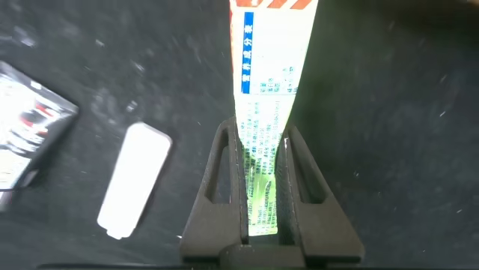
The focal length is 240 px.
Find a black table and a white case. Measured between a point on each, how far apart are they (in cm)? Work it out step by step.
Black table: pixel (397, 135), depth ≈ 19.0 cm
White case: pixel (135, 180), depth ≈ 22.8 cm
Gap in the image plane ≈ 22.6 cm
Depth gap = 22.8 − 19.0 = 3.8 cm
Total distance = √(gap in the image plane² + depth gap²) = √(22.6² + 3.8²) = 22.9 cm
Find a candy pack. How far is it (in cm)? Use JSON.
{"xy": [264, 112], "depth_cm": 9.8}
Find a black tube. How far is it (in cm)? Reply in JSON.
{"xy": [27, 139], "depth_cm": 21.1}
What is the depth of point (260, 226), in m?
0.14
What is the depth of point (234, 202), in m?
0.08
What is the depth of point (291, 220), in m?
0.08
